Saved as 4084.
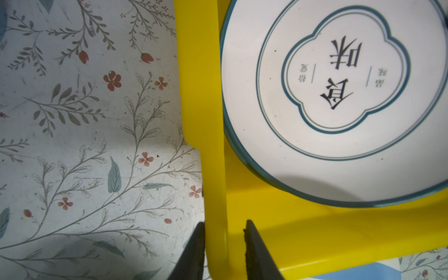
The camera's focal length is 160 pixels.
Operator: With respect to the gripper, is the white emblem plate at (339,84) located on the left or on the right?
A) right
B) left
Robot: A) right
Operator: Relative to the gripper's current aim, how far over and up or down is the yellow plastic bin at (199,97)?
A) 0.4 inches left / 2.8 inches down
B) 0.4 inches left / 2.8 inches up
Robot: B) 0.4 inches left / 2.8 inches up
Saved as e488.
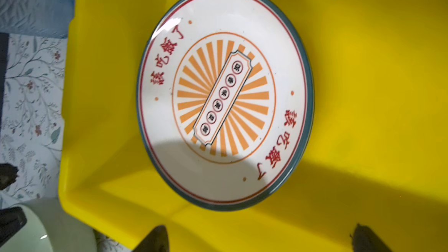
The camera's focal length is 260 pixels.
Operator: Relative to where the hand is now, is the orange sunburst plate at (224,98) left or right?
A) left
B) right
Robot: A) left
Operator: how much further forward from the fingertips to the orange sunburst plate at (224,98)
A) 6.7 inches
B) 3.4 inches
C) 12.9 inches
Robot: A) 6.7 inches
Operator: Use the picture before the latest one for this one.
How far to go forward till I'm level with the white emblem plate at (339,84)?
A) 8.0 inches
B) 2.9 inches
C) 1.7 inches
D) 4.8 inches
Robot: B) 2.9 inches
